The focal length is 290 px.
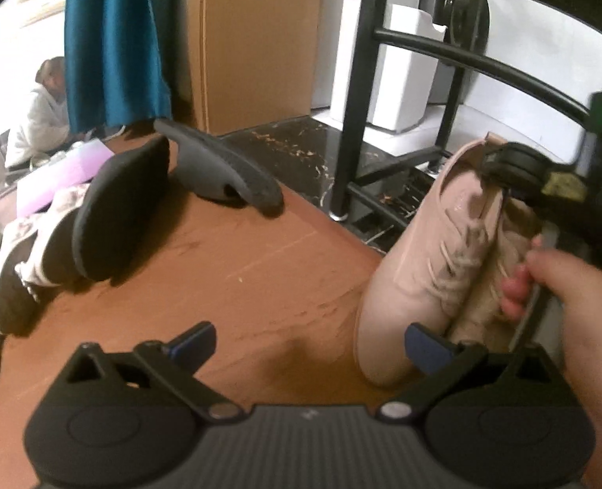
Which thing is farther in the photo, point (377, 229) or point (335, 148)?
point (335, 148)

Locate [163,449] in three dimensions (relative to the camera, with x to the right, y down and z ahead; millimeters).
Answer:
(-27, 40, 42)

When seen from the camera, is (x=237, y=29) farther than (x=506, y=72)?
Yes

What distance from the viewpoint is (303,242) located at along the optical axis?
36.8cm

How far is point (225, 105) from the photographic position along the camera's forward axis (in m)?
0.57

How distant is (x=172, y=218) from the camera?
38.7 cm

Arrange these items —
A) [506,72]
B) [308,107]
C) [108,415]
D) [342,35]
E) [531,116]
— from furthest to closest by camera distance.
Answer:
1. [531,116]
2. [308,107]
3. [342,35]
4. [506,72]
5. [108,415]

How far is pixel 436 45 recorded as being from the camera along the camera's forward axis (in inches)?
7.93

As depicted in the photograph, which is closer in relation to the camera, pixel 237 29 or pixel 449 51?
pixel 449 51

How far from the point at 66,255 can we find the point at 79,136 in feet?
1.82

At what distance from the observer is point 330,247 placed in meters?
0.37

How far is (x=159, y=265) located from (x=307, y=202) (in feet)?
0.75

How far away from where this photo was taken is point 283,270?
332mm

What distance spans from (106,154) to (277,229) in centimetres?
46.2

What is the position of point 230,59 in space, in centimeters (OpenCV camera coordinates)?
(-14.8, -38.3, 50.4)

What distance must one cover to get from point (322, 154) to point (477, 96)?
1.26 meters

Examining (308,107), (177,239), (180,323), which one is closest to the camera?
(180,323)

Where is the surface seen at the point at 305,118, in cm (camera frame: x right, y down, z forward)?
(0.9, -33.4, 72.3)

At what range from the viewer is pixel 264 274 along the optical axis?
1.072 ft

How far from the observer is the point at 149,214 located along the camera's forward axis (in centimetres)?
38.5

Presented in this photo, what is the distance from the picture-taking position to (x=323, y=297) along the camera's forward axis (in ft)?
1.01

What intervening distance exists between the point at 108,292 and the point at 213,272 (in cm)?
13.4

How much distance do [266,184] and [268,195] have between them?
2.6 centimetres
